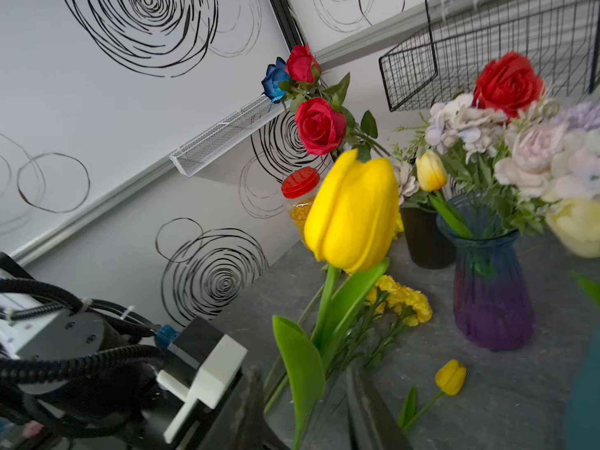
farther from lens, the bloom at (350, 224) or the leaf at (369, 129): the leaf
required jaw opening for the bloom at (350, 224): 0.032 meters
